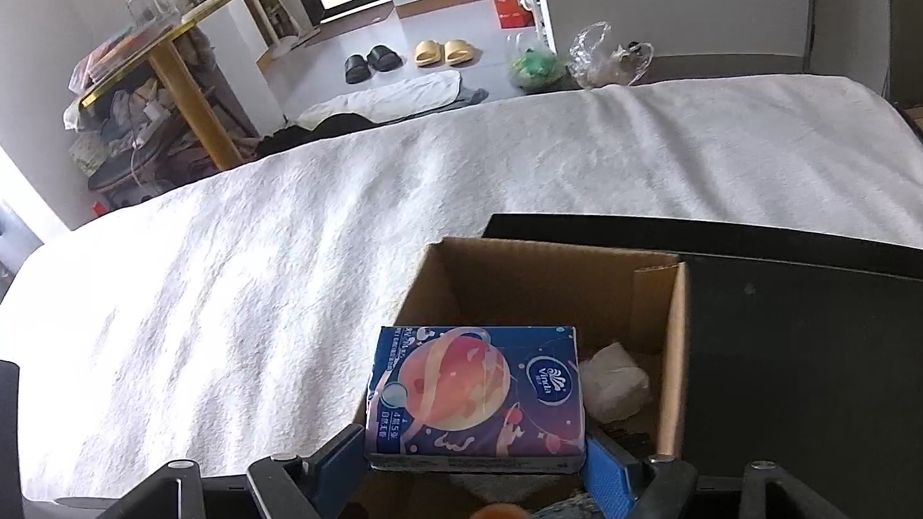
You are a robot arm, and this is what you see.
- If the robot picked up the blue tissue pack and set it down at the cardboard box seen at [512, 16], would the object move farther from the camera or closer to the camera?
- farther
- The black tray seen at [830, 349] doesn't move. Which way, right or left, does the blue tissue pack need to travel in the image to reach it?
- right
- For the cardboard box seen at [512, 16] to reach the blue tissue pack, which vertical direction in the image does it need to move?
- down
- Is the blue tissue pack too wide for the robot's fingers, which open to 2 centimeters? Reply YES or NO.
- YES
